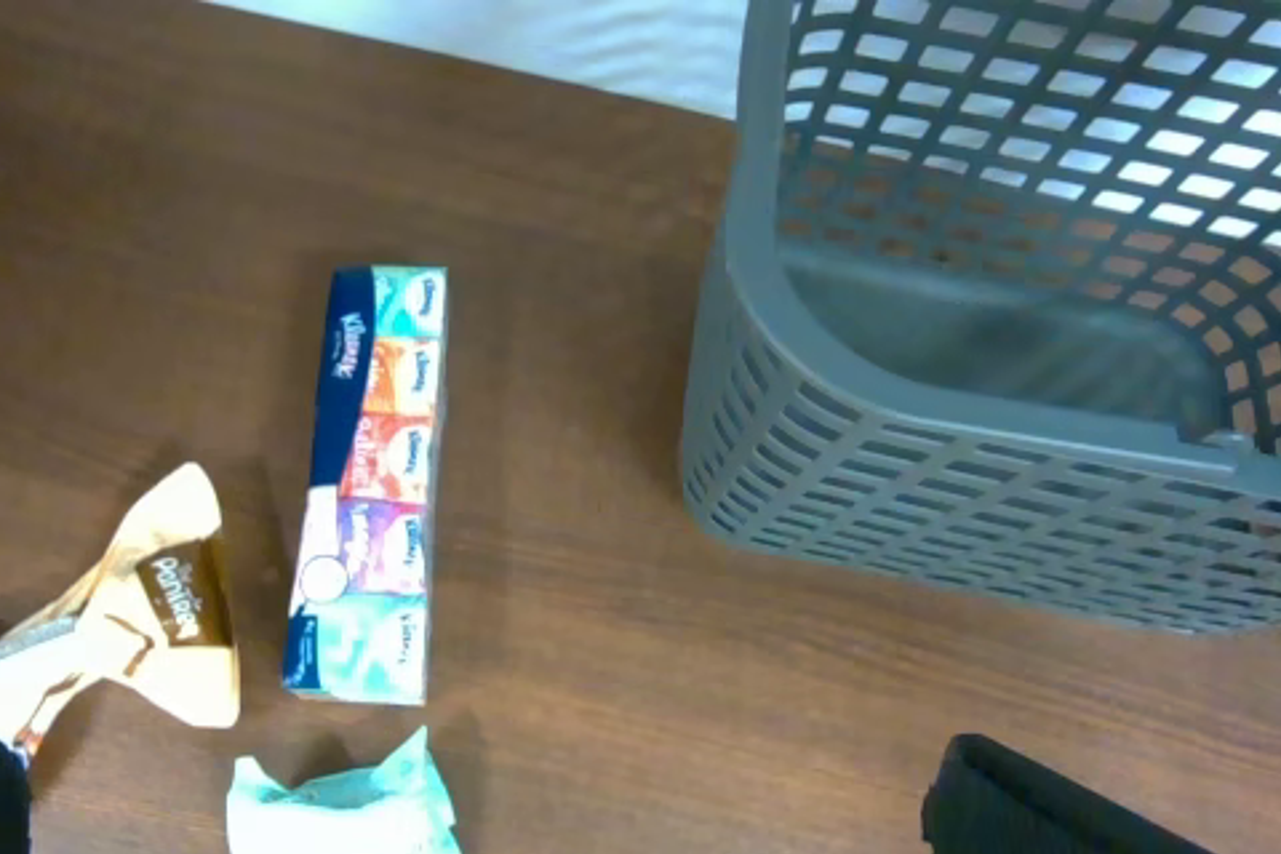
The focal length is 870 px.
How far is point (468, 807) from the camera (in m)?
0.485
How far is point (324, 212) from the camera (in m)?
0.632
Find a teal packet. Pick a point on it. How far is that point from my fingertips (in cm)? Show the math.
Where the fingertips would meet: pixel (506, 788), depth: about 9.5 cm
Teal packet: pixel (372, 812), depth: about 43.3 cm
Forward = object depth - fingertip depth = 43.3 - 9.5 = 33.8 cm
Right of the fingertips: about -7.1 cm
Down from the fingertips: about 13.2 cm
Straight-line distance = sqrt(forward^2 + right^2 + down^2) = sqrt(33.8^2 + (-7.1)^2 + 13.2^2) = 37.0 cm
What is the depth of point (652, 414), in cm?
58.7
